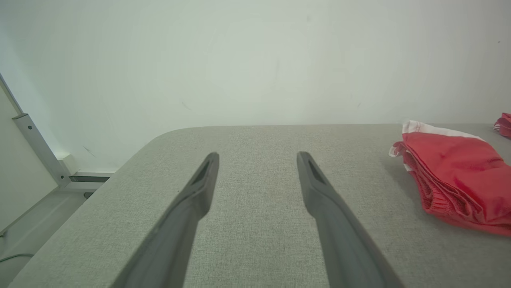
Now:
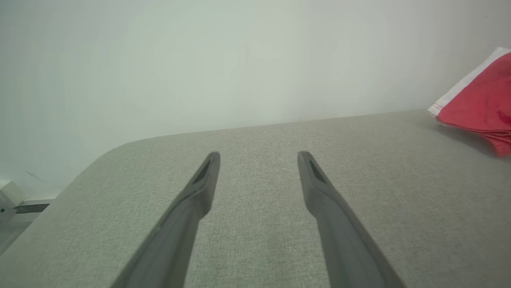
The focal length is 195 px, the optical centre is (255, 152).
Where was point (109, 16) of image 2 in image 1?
[173, 28]
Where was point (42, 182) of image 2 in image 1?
[96, 157]
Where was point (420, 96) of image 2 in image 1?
[434, 111]
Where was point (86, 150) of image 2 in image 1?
[137, 133]
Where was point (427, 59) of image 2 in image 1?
[442, 79]
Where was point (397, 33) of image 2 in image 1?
[413, 54]
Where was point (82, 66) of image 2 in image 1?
[146, 65]
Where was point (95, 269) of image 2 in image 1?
[169, 204]
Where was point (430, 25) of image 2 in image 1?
[446, 48]
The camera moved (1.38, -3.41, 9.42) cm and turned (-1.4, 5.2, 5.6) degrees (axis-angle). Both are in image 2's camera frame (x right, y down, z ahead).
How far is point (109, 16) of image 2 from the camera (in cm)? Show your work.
In image 1: (173, 28)
Lens distortion: too large to triangulate
Depth ≈ 44.1 cm
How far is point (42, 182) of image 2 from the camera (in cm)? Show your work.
In image 1: (96, 157)
Lens distortion: too large to triangulate
Depth ≈ 66.8 cm
